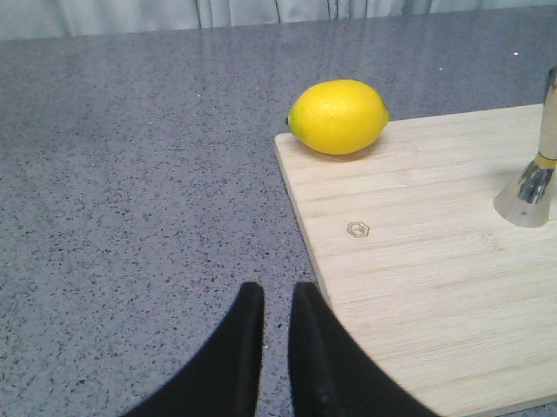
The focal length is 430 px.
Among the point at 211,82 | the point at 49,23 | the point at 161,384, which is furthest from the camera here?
the point at 49,23

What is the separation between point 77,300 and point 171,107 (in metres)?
0.258

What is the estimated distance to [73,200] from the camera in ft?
1.239

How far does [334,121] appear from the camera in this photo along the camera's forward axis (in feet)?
1.173

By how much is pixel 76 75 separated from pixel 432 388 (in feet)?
1.722

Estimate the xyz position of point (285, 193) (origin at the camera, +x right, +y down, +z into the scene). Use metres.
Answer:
(0.005, 0.002, 0.386)

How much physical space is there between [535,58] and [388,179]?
0.383 meters

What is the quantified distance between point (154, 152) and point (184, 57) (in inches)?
8.43

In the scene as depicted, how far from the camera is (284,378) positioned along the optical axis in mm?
265

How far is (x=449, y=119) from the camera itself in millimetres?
451

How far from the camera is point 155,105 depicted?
49.5 centimetres

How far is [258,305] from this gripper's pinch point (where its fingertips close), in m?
0.020

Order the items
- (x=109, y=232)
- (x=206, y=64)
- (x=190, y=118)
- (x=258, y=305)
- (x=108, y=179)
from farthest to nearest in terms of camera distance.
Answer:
1. (x=206, y=64)
2. (x=190, y=118)
3. (x=108, y=179)
4. (x=109, y=232)
5. (x=258, y=305)

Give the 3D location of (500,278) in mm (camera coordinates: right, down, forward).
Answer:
(154, 61, 300)

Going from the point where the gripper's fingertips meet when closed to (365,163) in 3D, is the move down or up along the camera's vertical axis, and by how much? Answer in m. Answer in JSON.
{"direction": "up", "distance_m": 0.058}

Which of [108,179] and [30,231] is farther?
[108,179]

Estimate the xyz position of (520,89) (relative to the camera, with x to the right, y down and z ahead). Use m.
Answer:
(0.298, -0.125, 0.534)

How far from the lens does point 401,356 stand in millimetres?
255

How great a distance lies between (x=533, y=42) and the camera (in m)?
0.639

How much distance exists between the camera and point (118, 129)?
459 millimetres

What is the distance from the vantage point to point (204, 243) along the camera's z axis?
34.2 cm

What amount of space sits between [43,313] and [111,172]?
149 mm

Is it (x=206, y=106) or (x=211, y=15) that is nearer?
(x=206, y=106)

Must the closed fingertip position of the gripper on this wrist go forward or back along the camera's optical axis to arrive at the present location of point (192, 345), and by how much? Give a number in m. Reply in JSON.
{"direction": "forward", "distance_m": 0.163}

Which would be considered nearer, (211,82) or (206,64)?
(211,82)

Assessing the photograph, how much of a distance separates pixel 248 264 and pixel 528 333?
0.625 ft

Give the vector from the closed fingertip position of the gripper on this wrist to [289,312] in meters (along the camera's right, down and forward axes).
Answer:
(0.008, 0.051, 0.182)
